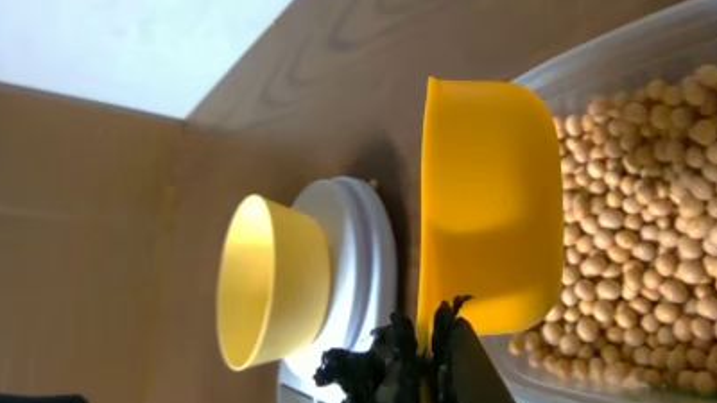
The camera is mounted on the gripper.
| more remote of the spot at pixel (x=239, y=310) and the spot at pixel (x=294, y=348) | the spot at pixel (x=239, y=310) |
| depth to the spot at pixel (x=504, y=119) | 5 in |
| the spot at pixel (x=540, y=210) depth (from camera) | 5 in |
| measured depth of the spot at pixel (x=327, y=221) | 16 in |
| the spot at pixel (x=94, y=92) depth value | 43 in |
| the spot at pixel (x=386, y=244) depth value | 15 in |
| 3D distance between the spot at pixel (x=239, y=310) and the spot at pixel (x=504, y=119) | 15 in |
